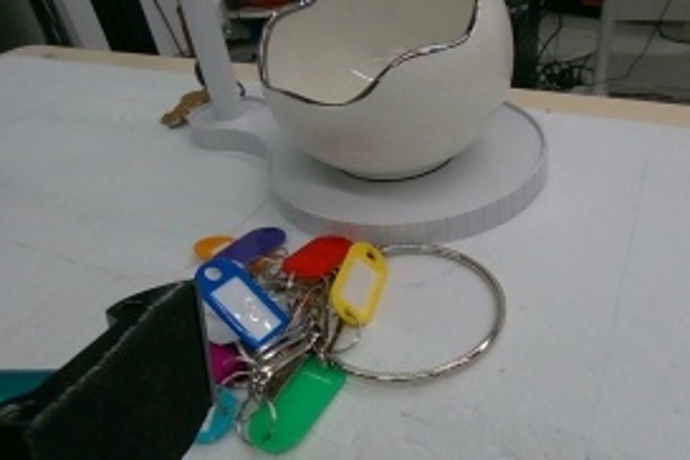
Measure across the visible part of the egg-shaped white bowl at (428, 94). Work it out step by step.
True size ≈ 12.8 cm
Edge pixels: (261, 77), (509, 77)
Apparent size = 509 - 261 = 248 px
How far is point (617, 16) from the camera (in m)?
1.591
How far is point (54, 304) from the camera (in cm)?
26.7
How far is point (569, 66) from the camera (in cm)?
200.5
